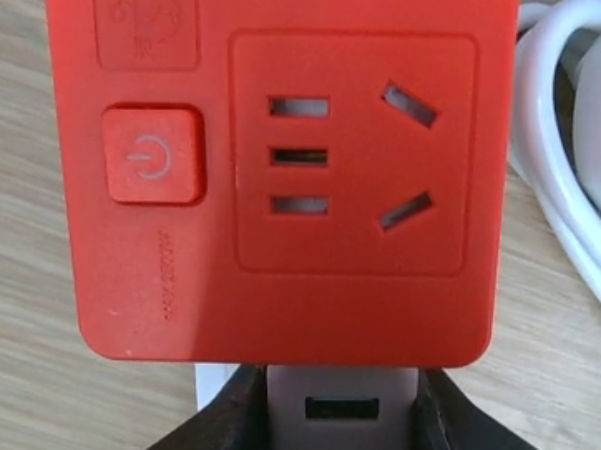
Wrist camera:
- What's the depth to point (x=477, y=286)? In cm, please. Answer in a sentence.
- Relative to the camera, point (x=477, y=286) sits at a depth of 9.0cm.
- Report the depth value at point (x=402, y=4). In cm, please. Tell me briefly.
- From the lens, point (x=402, y=4) is about 8.4cm away.
- Camera distance of point (x=517, y=316)? In cm, please. Answer in a sentence.
- As far as I can tell, point (x=517, y=316) is 18.0cm from the camera.
